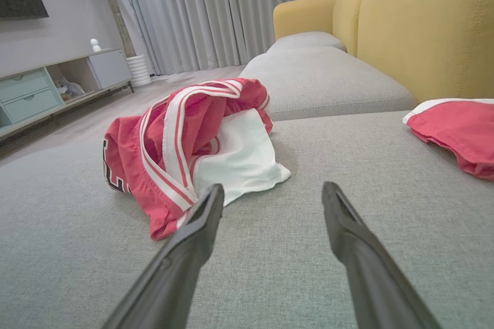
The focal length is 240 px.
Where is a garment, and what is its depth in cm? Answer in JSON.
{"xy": [186, 147], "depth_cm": 23.5}
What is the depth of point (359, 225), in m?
0.082
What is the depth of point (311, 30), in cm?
246.0
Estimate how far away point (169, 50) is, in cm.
355.7
